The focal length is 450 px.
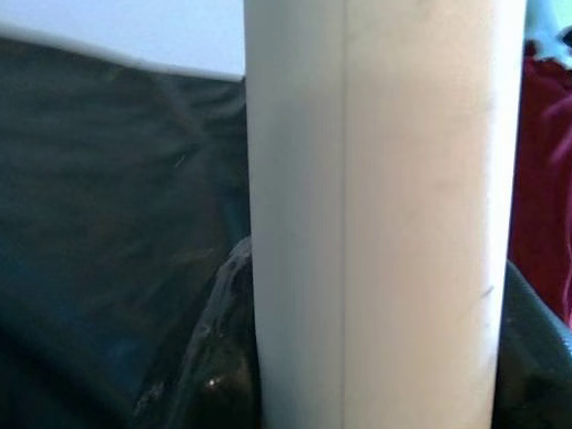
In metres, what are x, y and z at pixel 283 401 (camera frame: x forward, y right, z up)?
(0.059, 0.000, -0.025)

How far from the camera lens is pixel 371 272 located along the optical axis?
0.175 feet

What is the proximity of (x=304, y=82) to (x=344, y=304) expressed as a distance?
1.12 inches

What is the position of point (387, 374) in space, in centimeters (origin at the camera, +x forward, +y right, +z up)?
(5.3, 1.2, -1.9)

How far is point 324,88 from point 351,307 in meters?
0.028

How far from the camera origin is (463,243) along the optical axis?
5.4 cm

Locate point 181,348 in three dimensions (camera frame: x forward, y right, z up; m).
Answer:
(0.063, -0.014, -0.018)

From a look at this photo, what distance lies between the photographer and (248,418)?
0.060m

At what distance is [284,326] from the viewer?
0.058 meters

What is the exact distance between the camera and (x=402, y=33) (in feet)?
0.180

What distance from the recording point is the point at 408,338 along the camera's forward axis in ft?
0.174

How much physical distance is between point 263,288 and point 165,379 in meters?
0.017

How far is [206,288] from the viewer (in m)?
0.071

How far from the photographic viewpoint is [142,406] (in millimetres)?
57

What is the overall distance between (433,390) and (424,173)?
2.6 cm

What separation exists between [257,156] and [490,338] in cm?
3.9

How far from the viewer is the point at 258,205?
6.2cm

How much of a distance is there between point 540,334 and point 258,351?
0.038 metres
